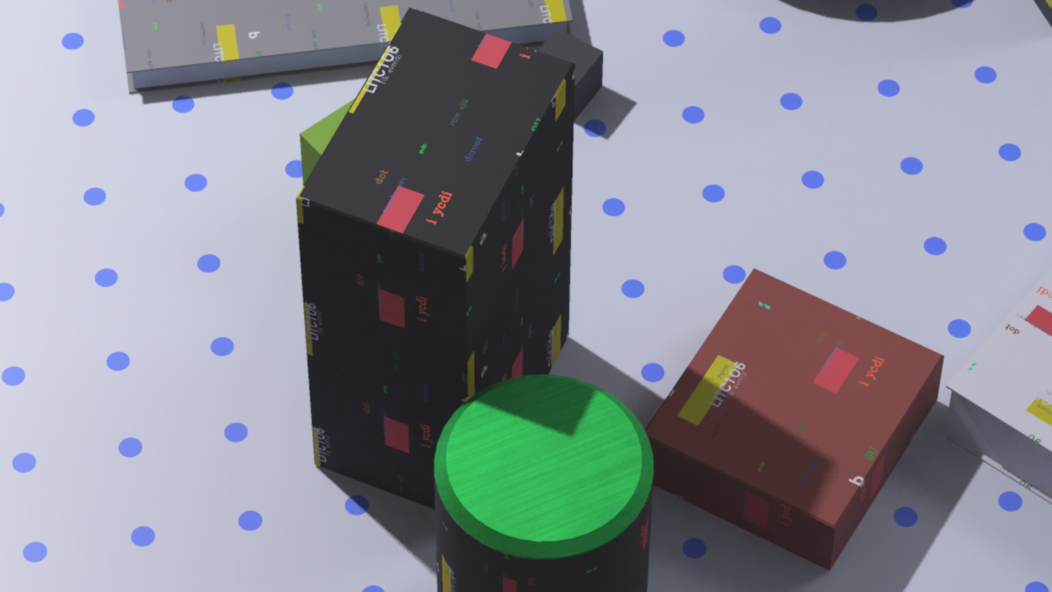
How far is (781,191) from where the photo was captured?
153.8 cm

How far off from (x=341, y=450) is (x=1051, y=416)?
0.258 metres

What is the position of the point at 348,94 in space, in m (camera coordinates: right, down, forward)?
(-0.070, -0.080, 1.565)

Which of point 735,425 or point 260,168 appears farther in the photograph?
point 260,168

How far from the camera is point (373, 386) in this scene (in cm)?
140.3

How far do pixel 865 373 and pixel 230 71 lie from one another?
0.954 feet

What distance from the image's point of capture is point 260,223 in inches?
60.15

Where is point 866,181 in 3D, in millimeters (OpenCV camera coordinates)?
(132, -45, 1541)

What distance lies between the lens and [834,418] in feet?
4.724

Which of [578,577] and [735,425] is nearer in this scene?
[578,577]

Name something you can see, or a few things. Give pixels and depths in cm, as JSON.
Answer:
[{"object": "box", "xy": [434, 245], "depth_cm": 131.9}]

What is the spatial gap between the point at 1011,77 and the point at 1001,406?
0.598 ft

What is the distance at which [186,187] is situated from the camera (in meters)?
1.538

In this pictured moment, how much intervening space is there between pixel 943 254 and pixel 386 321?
0.855ft

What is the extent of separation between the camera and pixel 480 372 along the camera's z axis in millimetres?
1387

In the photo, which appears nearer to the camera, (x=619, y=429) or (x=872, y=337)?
(x=619, y=429)

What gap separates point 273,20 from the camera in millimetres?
1569

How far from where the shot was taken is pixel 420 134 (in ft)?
4.415
